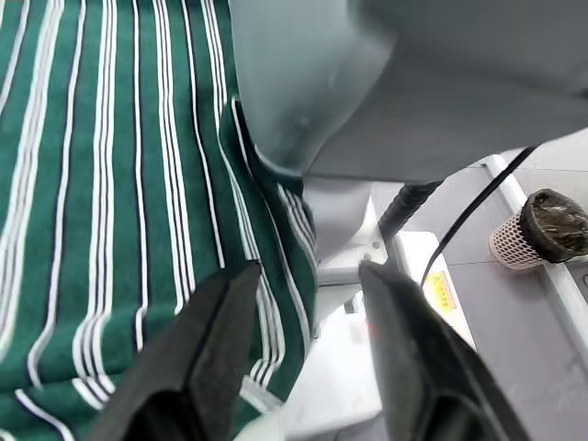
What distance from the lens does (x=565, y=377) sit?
0.695m

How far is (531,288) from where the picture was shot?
79.3 cm

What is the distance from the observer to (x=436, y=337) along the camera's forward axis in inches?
2.50

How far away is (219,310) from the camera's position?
0.068m

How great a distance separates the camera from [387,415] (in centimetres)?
7.0

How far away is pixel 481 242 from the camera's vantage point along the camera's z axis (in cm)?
82.0

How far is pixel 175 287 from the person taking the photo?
0.402 feet

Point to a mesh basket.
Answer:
[542,230]

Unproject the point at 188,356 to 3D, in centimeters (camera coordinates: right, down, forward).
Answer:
(-2.3, 2.4, 5.8)

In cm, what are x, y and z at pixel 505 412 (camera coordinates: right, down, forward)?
(3.9, 3.3, 5.2)

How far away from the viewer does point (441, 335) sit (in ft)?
0.209
